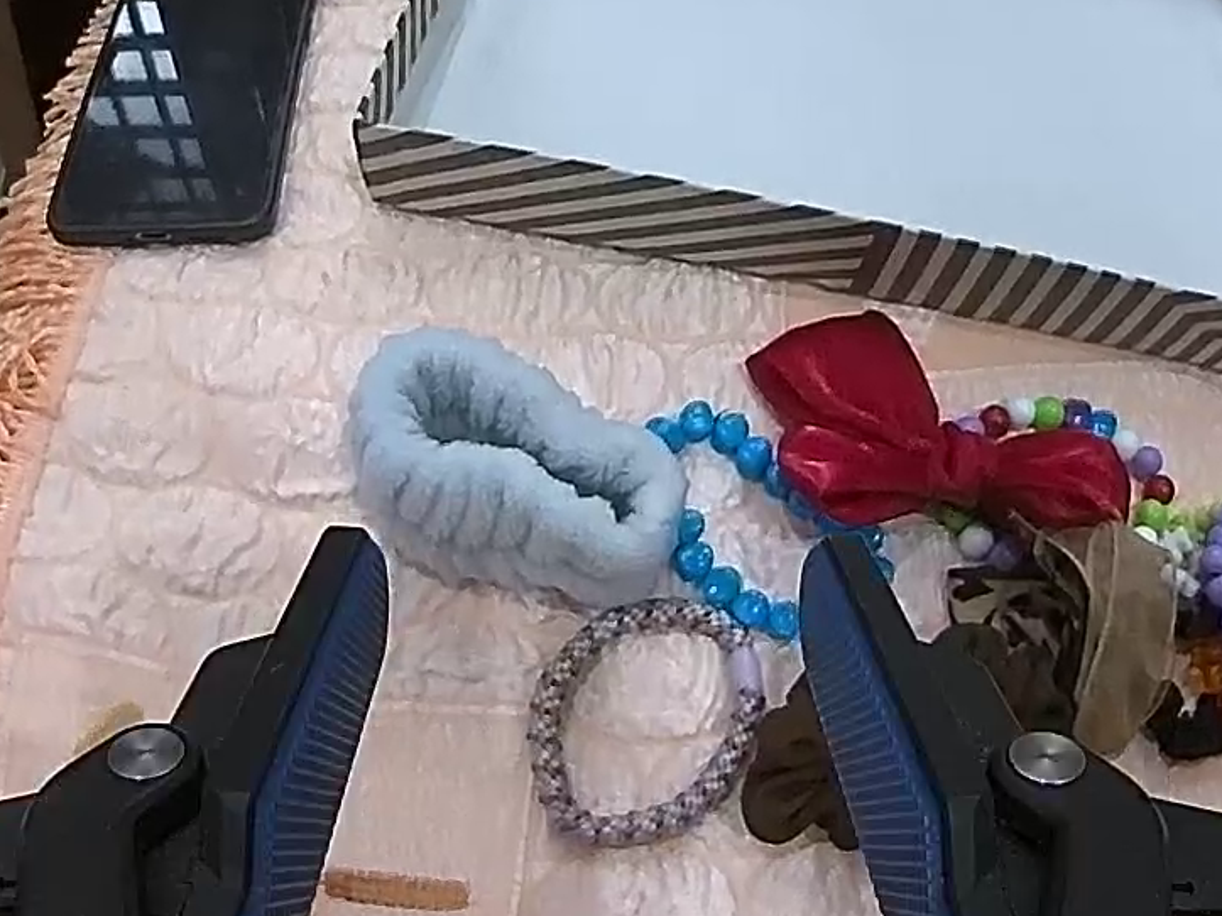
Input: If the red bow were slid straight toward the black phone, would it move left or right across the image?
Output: left
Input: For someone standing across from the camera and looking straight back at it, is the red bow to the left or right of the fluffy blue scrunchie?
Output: left
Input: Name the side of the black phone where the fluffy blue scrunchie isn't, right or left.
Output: left
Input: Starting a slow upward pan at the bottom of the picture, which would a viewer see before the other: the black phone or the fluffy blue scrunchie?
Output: the fluffy blue scrunchie
